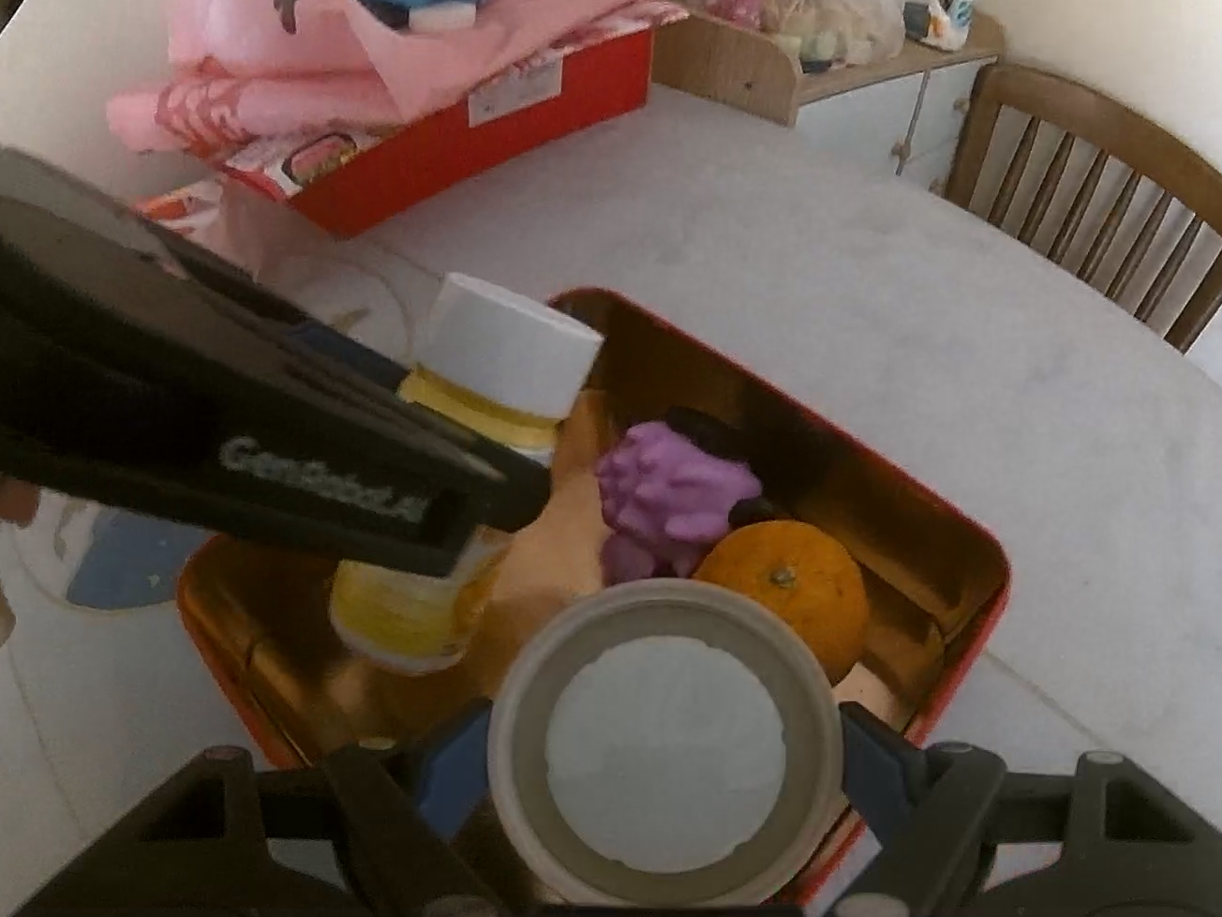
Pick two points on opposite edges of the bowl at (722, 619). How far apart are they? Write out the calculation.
True size ≈ 6.4 cm
Edge pixels: (489, 743), (841, 743)
Apparent size = 841 - 489 = 352 px
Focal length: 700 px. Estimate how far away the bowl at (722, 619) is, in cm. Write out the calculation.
Depth = focal length * true size / apparent size = 700 * 6.4 / 352 = 12.7 cm
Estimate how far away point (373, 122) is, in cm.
23.2
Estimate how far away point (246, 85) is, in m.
0.235
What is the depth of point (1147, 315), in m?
0.790
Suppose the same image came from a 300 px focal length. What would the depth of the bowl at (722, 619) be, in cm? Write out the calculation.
Depth = focal length * true size / apparent size = 300 * 6.4 / 352 = 5.5 cm
